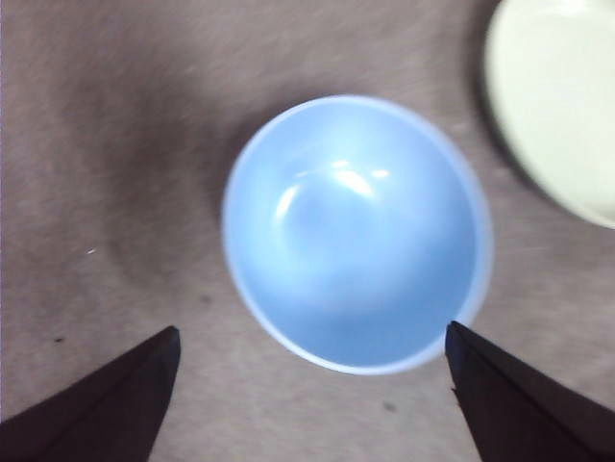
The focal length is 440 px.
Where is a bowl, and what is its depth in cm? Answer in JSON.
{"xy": [357, 232], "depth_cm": 26.6}
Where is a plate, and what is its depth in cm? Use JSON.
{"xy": [557, 106], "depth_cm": 32.6}
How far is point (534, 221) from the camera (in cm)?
30.9
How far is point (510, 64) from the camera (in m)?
0.318
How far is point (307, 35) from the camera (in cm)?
28.5
